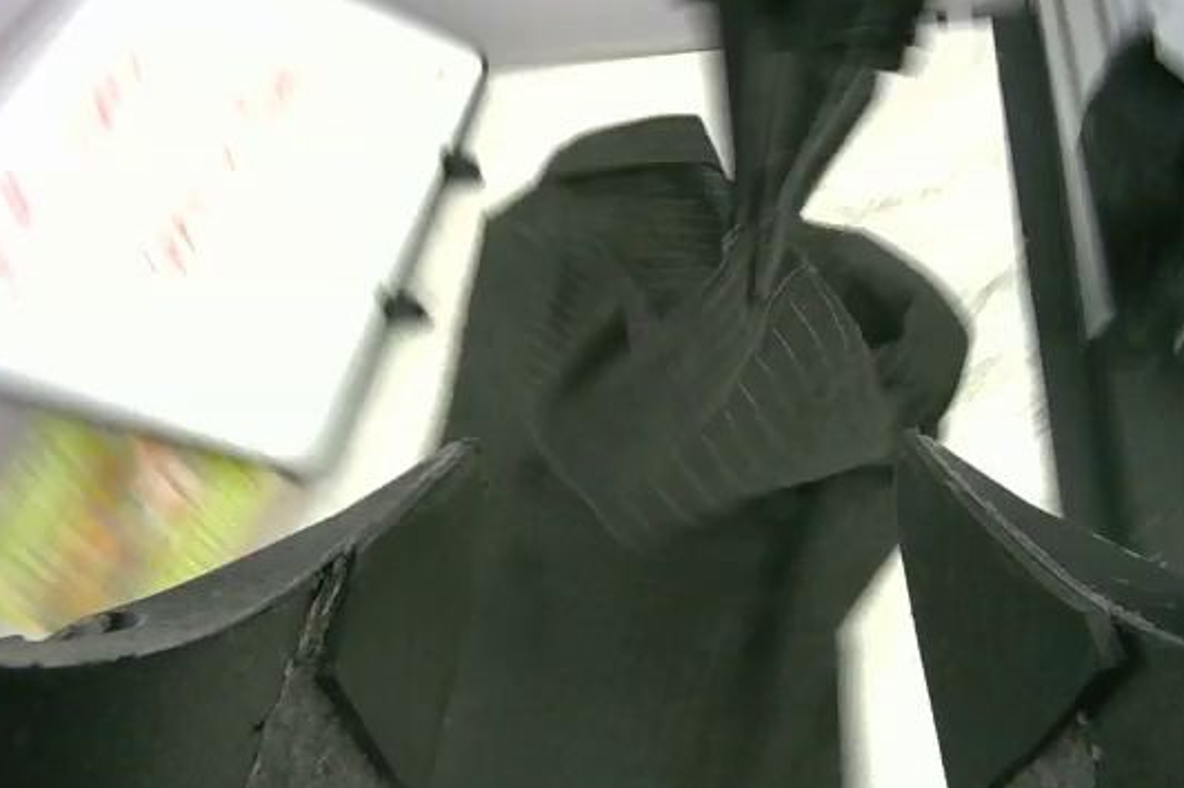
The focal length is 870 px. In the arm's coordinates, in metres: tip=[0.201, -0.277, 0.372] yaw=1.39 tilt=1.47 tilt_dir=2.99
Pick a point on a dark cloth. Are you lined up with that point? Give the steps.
Dark cloth: pixel (687, 671)
Where the gripper would land if it went straight down: (900, 769)
Gap right in the image ≈ -0.108 m
Gap up in the image ≈ 0.052 m
Image right, in the arm's axes = (cos(yaw), sin(yaw)) = (cos(1.39), sin(1.39)) = (0.180, 0.984)
Image up, in the arm's axes = (-sin(yaw), cos(yaw)) = (-0.984, 0.180)
Move = gap right × image right + gap up × image up = -0.108 × (0.180, 0.984) + 0.052 × (-0.984, 0.180) = (-0.071, -0.097) m
Goal = tip + move = (0.201, -0.277) + (-0.071, -0.097) = (0.130, -0.374) m
Length of the move = √((-0.071)² + (-0.097)²) = 0.120 m
Lined up (within 0.02 m)? 0.120 ≥ 0.02, so no
